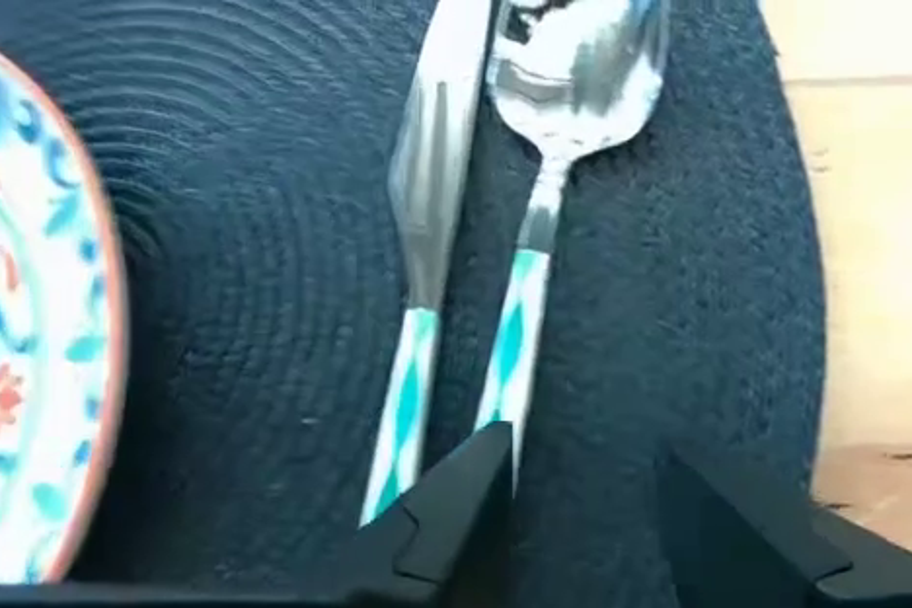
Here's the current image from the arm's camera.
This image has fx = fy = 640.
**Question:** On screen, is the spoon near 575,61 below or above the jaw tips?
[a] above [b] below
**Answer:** a

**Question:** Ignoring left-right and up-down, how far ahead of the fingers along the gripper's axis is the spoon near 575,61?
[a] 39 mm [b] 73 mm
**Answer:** b

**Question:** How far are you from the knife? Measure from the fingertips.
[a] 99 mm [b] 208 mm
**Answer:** a

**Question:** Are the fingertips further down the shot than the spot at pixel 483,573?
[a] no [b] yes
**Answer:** a

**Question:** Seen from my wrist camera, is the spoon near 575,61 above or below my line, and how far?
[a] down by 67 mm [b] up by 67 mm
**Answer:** b

